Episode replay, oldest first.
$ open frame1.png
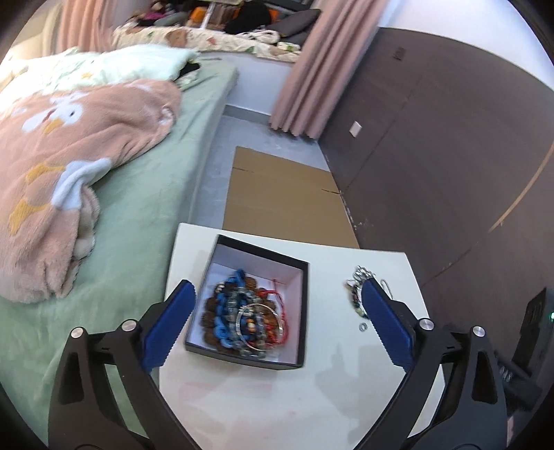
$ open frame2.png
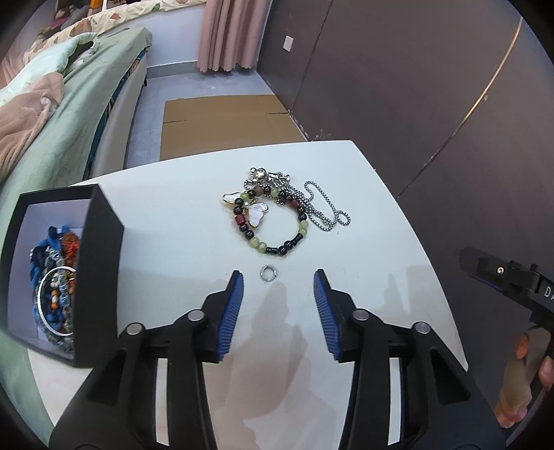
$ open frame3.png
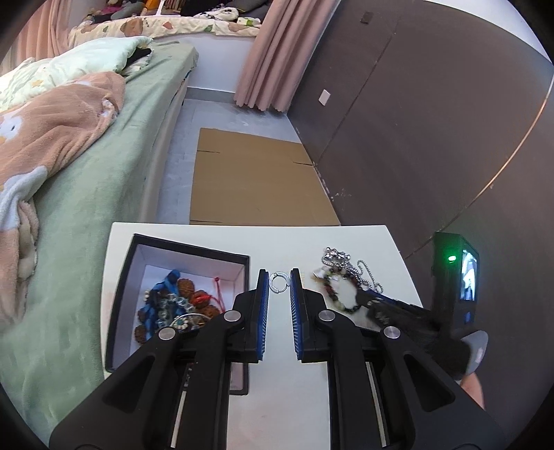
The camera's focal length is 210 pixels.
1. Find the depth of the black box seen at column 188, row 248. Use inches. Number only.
6.7
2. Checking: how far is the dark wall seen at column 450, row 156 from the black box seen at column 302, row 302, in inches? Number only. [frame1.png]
32.6
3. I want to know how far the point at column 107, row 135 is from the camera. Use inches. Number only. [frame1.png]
10.0
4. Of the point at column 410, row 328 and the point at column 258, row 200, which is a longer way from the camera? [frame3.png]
point at column 258, row 200
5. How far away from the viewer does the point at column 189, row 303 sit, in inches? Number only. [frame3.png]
6.7
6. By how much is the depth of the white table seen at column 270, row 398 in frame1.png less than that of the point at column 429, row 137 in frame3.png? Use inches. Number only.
15.6
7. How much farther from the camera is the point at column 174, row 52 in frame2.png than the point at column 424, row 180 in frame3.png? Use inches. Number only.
16.1
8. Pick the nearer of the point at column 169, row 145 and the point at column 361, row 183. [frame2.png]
point at column 361, row 183
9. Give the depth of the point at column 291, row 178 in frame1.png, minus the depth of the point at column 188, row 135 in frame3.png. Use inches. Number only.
7.3
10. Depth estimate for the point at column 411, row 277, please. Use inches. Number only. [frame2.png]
7.5
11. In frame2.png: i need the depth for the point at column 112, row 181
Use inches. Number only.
6.7
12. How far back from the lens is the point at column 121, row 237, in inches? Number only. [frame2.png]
5.7
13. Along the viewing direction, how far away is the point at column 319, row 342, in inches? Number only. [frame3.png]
2.6
